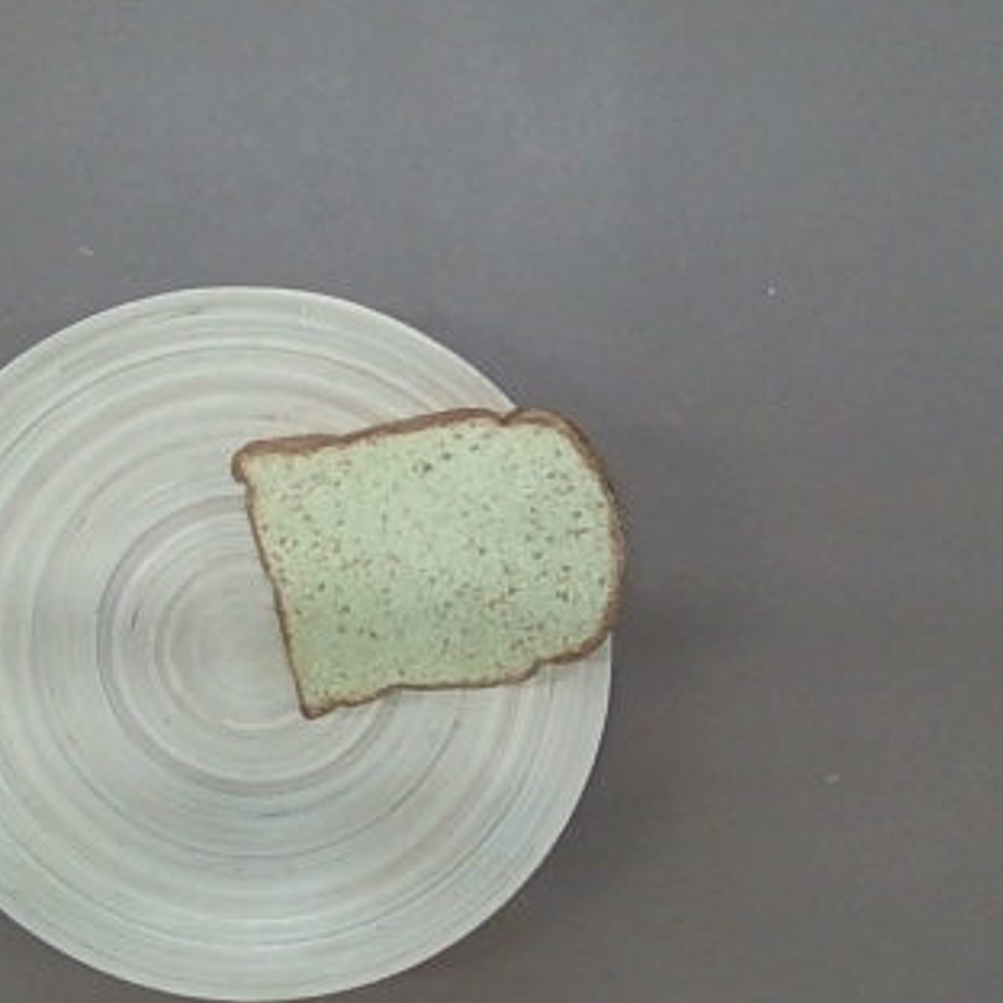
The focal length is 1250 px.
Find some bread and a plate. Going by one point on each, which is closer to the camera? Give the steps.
Bread: at (438, 551), depth ≈ 48.9 cm
Plate: at (117, 769), depth ≈ 54.5 cm
Compare the depths: 48.9 < 54.5
Closer to the camera: bread
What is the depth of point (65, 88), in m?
0.499
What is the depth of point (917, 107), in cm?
49.2
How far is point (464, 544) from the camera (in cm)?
48.6
